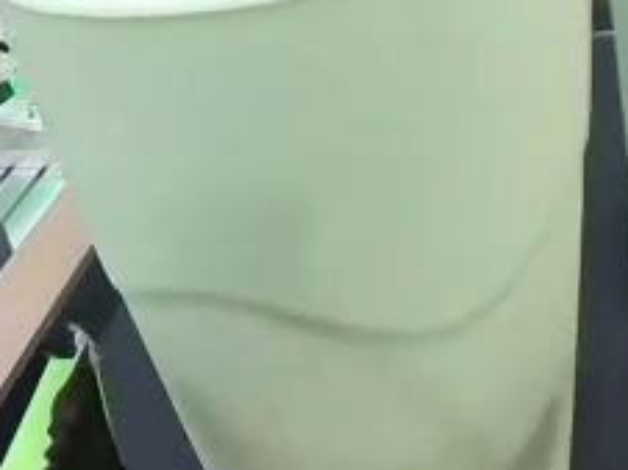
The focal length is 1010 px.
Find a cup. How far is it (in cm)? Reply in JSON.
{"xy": [309, 93], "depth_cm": 10.8}
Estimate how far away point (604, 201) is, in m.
0.323
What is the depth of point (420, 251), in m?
0.123
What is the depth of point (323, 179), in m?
0.114
